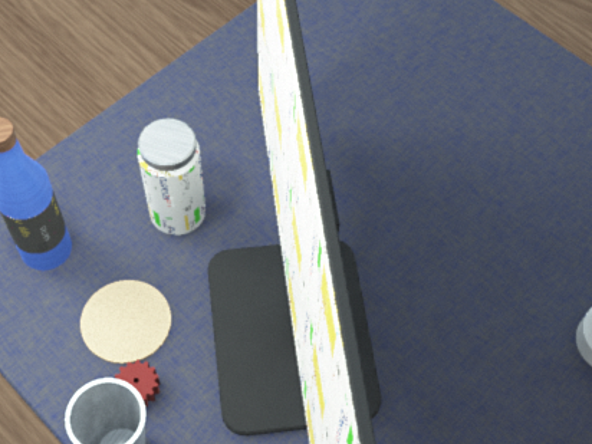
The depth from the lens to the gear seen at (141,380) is 972 millimetres.
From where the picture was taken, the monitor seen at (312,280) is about 701 millimetres away.
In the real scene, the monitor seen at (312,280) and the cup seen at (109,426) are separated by 363 millimetres, point to point.
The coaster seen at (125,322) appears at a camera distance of 1025 millimetres.
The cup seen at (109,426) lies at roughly 951 millimetres from the camera.
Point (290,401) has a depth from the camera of 978 millimetres.
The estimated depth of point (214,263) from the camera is 1059 millimetres.
